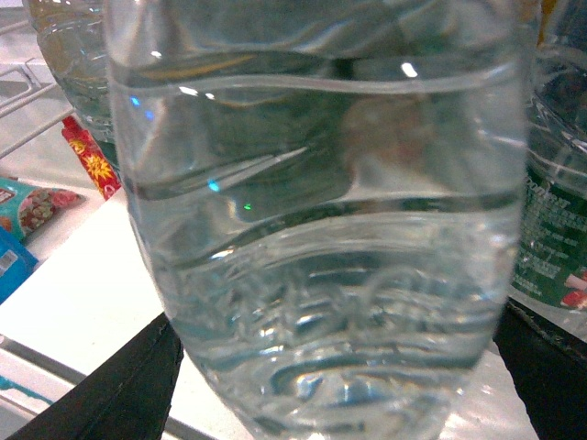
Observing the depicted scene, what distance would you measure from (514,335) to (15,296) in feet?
1.048

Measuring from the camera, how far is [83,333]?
0.784 ft

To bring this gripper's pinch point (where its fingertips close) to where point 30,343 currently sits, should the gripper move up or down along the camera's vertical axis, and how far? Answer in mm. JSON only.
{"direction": "down", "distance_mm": 56}

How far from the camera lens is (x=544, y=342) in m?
0.078

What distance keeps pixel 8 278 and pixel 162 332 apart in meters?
0.639

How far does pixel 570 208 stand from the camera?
0.101 metres

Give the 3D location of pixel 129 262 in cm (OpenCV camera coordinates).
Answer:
(-13.0, 2.9, 27.6)

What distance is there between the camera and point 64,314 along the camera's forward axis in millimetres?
251

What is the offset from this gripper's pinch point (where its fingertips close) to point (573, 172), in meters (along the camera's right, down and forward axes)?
(0.063, -0.036, -0.005)

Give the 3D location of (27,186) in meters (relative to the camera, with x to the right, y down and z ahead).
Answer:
(-0.518, -0.071, 0.687)

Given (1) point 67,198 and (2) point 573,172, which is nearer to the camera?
(2) point 573,172

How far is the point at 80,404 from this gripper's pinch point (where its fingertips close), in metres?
0.061

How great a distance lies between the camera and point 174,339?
0.296 ft

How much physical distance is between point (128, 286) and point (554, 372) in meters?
0.255

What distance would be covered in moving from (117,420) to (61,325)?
0.721 ft

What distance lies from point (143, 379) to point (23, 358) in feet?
0.743

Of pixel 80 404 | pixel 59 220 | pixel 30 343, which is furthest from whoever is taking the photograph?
pixel 59 220

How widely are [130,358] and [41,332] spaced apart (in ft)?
0.727

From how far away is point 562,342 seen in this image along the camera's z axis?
76 millimetres

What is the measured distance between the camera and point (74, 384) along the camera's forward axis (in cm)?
21.9

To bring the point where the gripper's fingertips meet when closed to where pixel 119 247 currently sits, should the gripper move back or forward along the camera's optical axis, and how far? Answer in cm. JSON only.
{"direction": "forward", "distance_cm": 18.7}

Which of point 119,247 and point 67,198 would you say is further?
point 67,198

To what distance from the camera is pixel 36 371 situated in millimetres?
230

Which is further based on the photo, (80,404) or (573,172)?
(573,172)

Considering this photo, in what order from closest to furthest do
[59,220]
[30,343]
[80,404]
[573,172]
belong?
1. [80,404]
2. [573,172]
3. [30,343]
4. [59,220]

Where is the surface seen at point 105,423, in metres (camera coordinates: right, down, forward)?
(-0.035, 0.036, 0.065)

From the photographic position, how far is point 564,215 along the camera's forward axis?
0.339 feet
